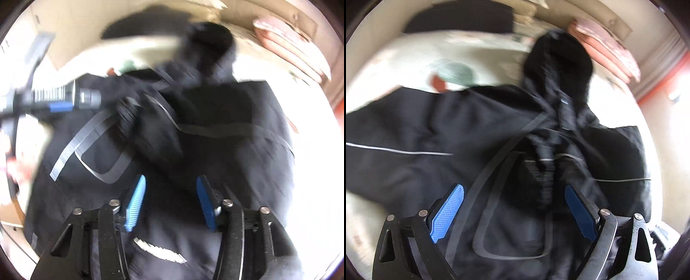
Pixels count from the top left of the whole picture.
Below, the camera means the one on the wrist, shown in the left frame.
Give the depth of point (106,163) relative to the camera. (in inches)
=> The camera is 8.2 in from point (106,163).
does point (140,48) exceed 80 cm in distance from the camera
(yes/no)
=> No
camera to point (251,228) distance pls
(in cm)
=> 5.9 cm from the camera.
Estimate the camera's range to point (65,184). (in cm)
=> Approximately 18.6 cm.
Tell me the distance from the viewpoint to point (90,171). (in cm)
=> Depth: 19.9 cm.
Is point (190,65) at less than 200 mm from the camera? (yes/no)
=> No
